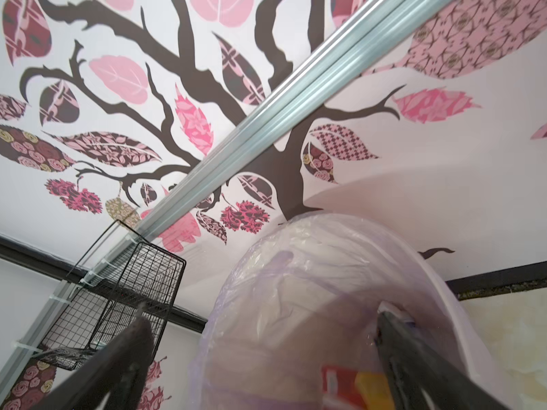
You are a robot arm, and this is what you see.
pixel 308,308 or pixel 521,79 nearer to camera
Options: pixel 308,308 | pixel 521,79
pixel 521,79
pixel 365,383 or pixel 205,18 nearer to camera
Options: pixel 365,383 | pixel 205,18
pixel 205,18
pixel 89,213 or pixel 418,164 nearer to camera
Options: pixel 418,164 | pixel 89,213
pixel 418,164
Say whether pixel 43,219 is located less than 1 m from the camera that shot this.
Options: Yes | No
Yes
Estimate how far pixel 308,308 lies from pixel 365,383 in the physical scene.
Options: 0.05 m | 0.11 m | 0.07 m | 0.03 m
0.11 m
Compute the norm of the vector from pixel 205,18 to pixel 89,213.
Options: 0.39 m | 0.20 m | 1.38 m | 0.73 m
0.39 m
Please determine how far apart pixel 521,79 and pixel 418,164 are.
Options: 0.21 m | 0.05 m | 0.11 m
0.11 m
